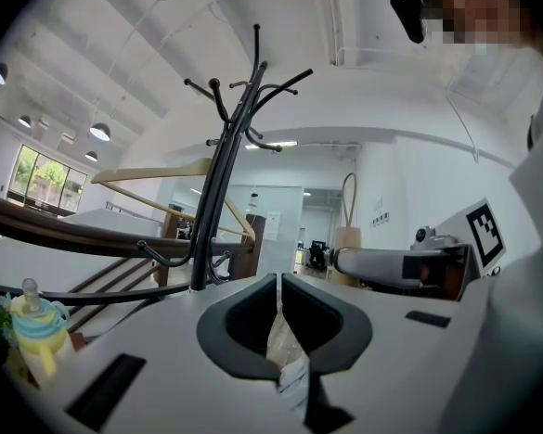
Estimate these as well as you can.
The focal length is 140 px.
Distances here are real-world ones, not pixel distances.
Input: How far is it from the spot at (223, 156) over to the spot at (352, 116)?
Output: Around 4.8 ft.
Input: Checking: how far is the spot at (304, 173) from my camera right now?
Output: Around 10.1 ft.
Input: Give me the depth of the spot at (172, 141).
Output: Around 6.8 ft.
Input: Looking at this photo, would you say the spot at (293, 237) is nearer to the camera than the spot at (384, 266)? Answer yes or no.
Output: No.
Input: Is it the spot at (352, 116) or the spot at (155, 266) that's closer to the camera?
Output: The spot at (352, 116).
